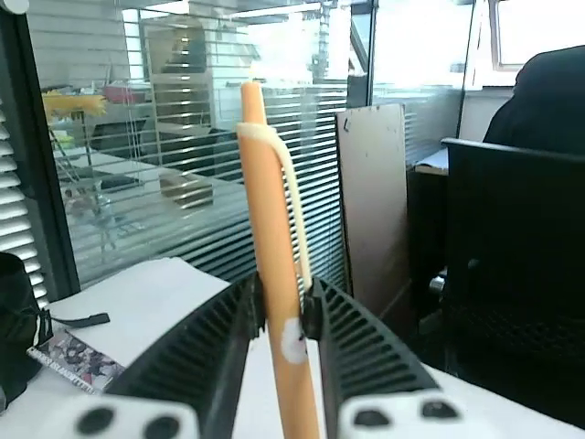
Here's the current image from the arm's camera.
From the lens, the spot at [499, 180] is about 0.641 m away.
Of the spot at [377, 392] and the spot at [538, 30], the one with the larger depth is the spot at [538, 30].
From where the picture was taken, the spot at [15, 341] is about 0.428 m away.
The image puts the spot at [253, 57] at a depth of 0.854 m.
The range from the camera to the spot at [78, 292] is 0.647 m.
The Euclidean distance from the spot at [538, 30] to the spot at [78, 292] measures 1.787 m.
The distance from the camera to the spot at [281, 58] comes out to 0.916 m.
